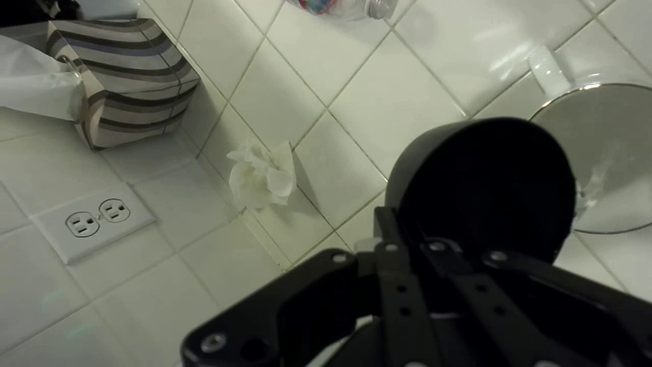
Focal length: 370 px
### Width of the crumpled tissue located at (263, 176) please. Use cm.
Around 8.5 centimetres

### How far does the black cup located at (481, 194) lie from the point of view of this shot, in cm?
Around 20.6 centimetres

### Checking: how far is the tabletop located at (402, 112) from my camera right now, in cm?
Around 37.7 centimetres

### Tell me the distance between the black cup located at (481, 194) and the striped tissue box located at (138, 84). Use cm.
Around 41.2 centimetres

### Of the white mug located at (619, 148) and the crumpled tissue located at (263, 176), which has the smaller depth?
The white mug

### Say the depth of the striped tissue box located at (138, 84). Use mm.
Around 445 millimetres

